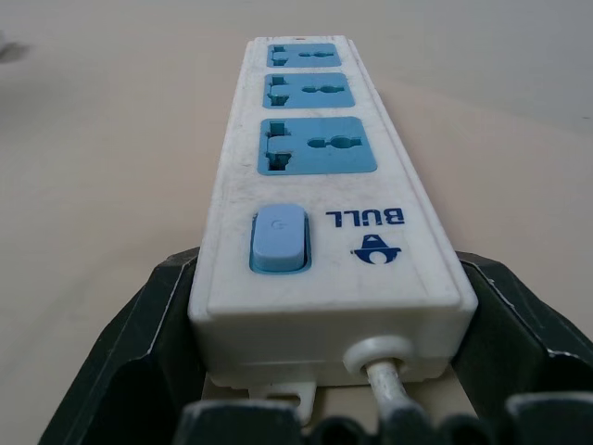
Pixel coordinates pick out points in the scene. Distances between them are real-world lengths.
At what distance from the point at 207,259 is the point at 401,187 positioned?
0.05m

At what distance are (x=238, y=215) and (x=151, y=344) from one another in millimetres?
35

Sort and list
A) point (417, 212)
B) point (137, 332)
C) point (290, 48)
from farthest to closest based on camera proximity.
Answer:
1. point (290, 48)
2. point (417, 212)
3. point (137, 332)

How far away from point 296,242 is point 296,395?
0.128 feet

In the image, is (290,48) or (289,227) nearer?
(289,227)

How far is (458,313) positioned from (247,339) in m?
0.04

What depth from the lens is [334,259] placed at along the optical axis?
7.4cm

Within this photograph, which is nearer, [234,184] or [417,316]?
[417,316]

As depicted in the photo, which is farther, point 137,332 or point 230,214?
point 230,214

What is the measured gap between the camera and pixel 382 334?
71 mm

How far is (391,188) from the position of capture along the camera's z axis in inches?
3.57

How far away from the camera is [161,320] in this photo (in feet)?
0.20

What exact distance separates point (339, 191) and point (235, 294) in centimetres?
3.8

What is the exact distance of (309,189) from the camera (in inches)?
3.59

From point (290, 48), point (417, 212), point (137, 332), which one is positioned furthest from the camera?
point (290, 48)

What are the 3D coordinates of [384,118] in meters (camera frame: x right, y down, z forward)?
(0.031, -0.034, 0.121)

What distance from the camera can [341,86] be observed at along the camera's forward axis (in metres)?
0.14

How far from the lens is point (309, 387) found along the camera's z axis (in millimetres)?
83

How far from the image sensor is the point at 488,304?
68 millimetres

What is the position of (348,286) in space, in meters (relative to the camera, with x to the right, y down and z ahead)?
(0.011, 0.012, 0.069)

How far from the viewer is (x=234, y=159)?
103 mm

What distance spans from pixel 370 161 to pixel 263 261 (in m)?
0.05

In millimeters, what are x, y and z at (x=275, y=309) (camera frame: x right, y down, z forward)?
(-3, 16, 66)
